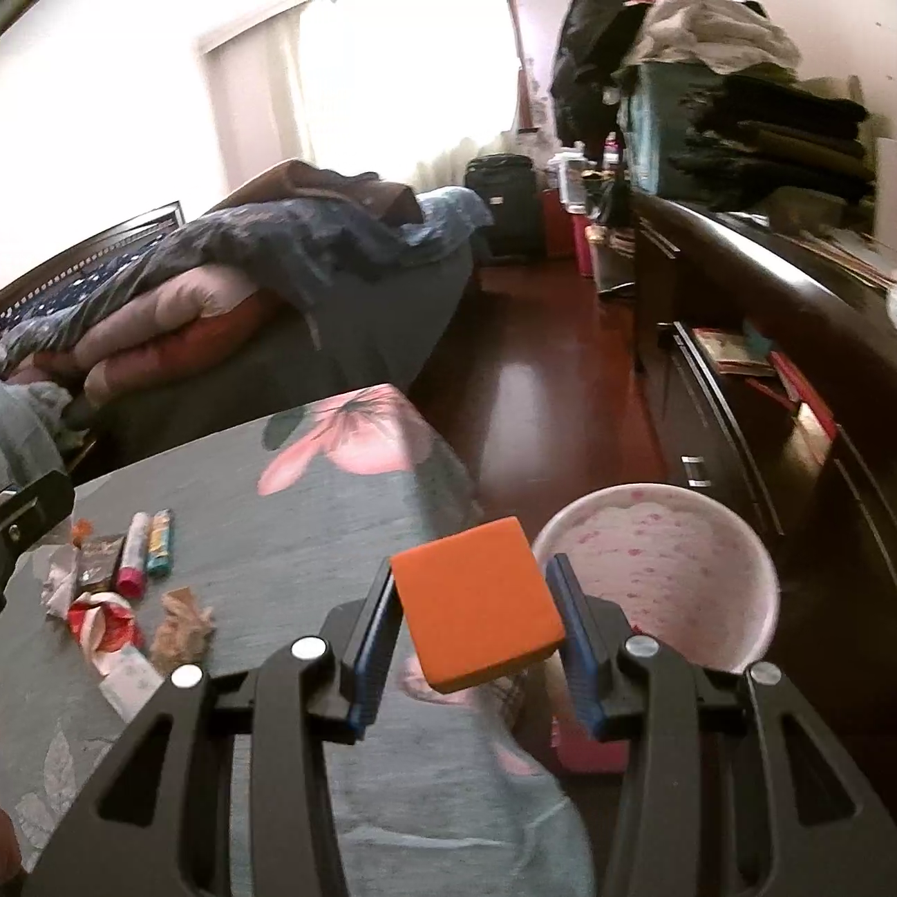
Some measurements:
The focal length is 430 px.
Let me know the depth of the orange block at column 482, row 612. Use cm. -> It's 9.3 cm away.
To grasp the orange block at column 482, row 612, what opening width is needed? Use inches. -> About 1.3 in.
